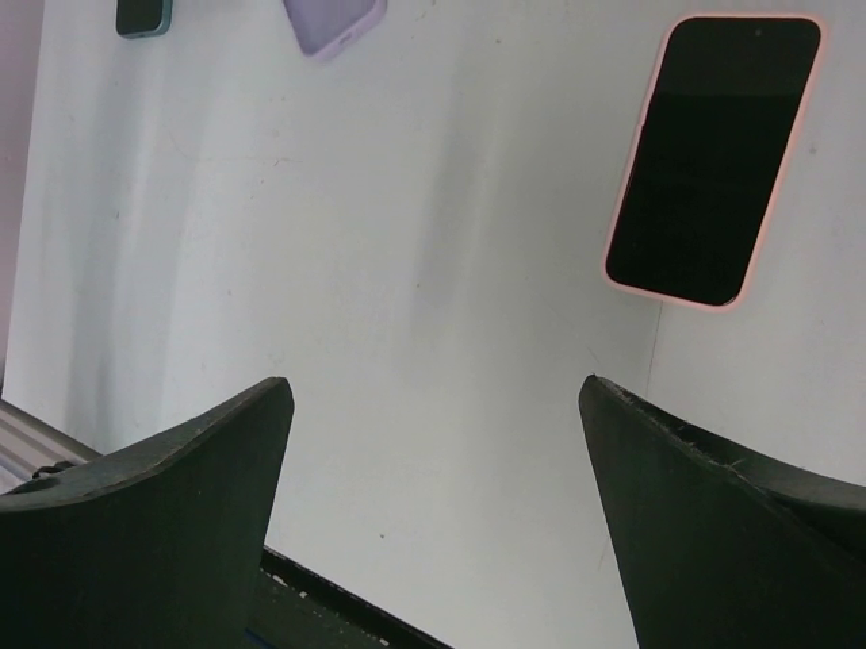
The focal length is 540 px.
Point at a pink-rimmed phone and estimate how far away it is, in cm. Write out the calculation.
Position in the image: (723, 111)
Edges: (637, 128), (783, 173)
Size in pixels = √((783 − 637)² + (173 − 128)²) = 153 px
Actual size ≈ 7.8 cm
Distance = focal length × actual size / size in pixels = 540 × 7.8 / 153 = 27.5 cm
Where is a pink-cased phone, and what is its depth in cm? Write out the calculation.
Position in the image: (765, 223)
Edges: (636, 127), (783, 173)
Size in pixels = √((783 − 636)² + (173 − 127)²) = 154 px
Actual size ≈ 7.9 cm
Distance = focal length × actual size / size in pixels = 540 × 7.9 / 154 = 27.7 cm
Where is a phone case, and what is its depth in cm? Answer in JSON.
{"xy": [326, 26], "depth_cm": 40.9}
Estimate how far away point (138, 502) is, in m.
0.076
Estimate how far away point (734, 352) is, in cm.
28.4
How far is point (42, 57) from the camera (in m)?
0.576
